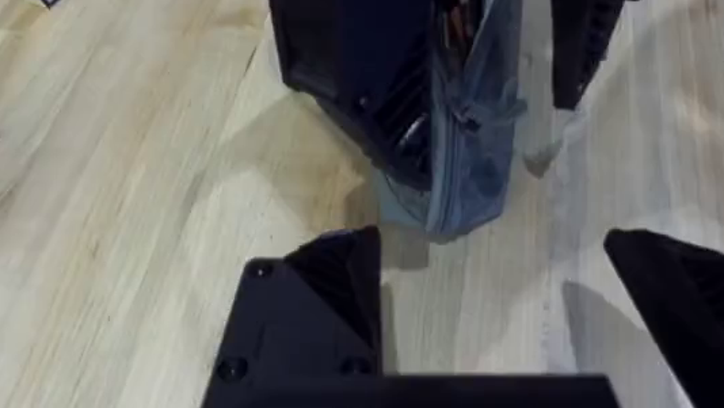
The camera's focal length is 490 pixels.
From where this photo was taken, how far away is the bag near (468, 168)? 255 millimeters
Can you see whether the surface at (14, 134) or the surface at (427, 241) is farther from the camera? the surface at (14, 134)
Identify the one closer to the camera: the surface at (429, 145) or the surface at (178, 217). the surface at (429, 145)
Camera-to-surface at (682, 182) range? 295 millimeters
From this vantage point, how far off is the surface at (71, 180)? 357 millimeters
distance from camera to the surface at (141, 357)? 292 millimeters
